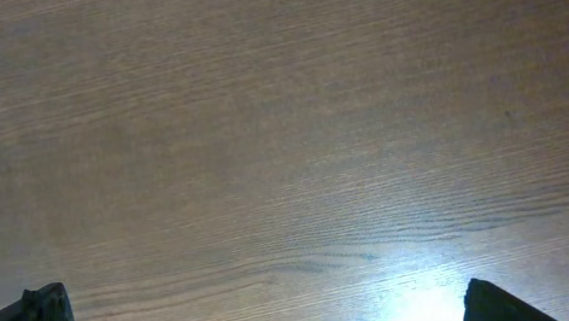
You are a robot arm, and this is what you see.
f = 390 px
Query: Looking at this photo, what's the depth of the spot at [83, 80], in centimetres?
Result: 32.3cm.
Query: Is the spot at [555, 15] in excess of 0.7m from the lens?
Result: No.
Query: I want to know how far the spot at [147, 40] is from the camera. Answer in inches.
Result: 12.8in.
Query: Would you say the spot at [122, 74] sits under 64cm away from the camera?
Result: Yes.
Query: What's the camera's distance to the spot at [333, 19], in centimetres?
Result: 33.5cm.
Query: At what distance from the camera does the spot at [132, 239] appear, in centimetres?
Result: 33.6cm.
